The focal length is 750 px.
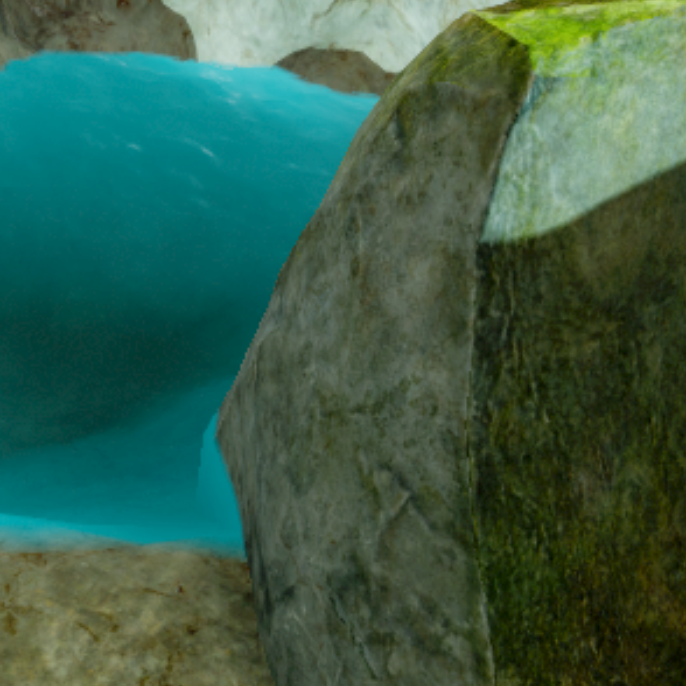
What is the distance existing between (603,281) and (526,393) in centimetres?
76

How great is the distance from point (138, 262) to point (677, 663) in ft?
45.0

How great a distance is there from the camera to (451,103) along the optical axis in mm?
4484

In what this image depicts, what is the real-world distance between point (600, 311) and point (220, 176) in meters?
14.2

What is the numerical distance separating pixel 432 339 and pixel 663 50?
80.6 inches

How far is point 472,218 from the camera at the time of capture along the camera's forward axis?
14.3ft

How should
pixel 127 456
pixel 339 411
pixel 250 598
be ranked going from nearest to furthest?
pixel 339 411
pixel 250 598
pixel 127 456

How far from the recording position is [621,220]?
434cm

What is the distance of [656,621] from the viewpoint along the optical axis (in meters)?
4.51

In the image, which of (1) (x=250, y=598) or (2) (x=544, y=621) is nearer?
(2) (x=544, y=621)

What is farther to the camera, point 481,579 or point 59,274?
point 59,274

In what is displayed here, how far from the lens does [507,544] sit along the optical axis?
4448mm

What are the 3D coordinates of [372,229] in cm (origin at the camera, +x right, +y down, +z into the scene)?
(17, -77, 503)

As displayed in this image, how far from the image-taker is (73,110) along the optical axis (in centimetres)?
1595

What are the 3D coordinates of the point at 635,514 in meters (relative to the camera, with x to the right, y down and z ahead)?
(1.62, 0.95, 4.51)

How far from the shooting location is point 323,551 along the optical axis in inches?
209

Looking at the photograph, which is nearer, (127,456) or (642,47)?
(642,47)

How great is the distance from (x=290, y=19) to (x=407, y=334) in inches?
665

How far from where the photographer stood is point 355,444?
5.14 metres

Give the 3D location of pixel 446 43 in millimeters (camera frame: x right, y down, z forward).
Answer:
(630, -1903, 4718)

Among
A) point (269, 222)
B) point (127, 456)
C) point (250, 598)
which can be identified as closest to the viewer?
point (250, 598)

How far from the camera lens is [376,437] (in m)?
5.02

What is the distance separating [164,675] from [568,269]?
423 centimetres
